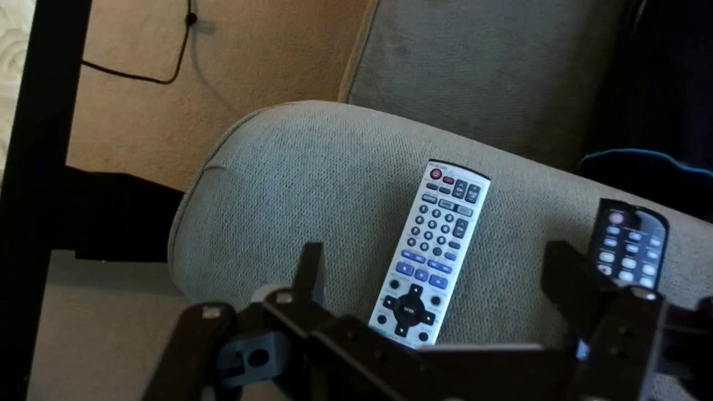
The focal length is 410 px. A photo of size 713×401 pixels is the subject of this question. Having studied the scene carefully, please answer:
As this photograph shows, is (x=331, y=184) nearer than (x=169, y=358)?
No

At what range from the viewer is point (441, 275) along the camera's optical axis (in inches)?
12.52

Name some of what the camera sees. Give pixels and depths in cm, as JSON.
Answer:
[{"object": "darker black remote", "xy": [633, 242], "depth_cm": 28.5}, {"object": "sofa armrest", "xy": [267, 183], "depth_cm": 36.8}]

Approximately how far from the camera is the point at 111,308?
115.1 cm

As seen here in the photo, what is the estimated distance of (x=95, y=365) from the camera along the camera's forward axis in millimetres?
1138

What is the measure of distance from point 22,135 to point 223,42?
3.157 feet

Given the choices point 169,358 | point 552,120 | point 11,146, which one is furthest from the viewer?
point 552,120

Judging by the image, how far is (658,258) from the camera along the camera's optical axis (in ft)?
0.92

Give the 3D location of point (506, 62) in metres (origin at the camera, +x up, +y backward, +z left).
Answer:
(0.216, -0.625, -0.225)

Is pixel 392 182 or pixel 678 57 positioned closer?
pixel 392 182

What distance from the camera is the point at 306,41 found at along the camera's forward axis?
1165 mm

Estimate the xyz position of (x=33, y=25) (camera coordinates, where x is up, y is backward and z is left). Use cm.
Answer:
(14.2, -32.9, 26.2)

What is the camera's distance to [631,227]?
288 mm

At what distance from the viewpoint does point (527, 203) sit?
0.34m

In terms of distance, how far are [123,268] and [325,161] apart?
103.3cm

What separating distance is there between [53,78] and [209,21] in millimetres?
963

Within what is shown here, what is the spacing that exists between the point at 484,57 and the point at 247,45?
2.578ft

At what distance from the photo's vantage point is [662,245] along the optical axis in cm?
28.2
